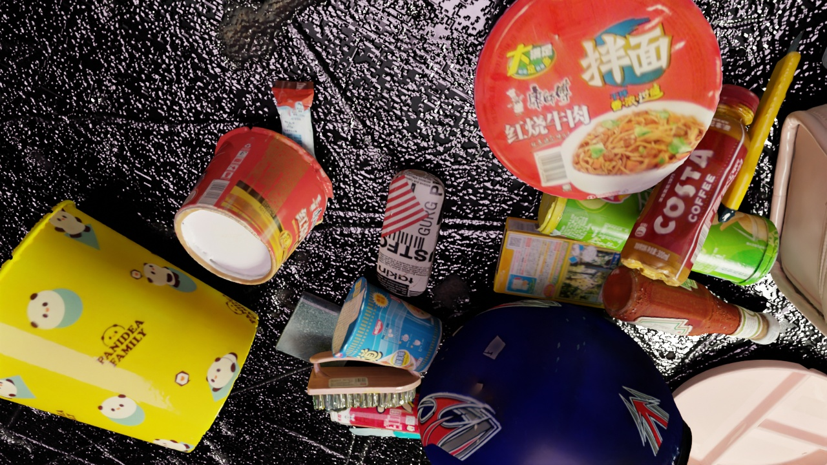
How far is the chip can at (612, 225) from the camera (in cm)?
57.9
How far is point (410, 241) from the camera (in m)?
0.624
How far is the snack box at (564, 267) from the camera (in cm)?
64.7
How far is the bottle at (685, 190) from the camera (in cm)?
51.4
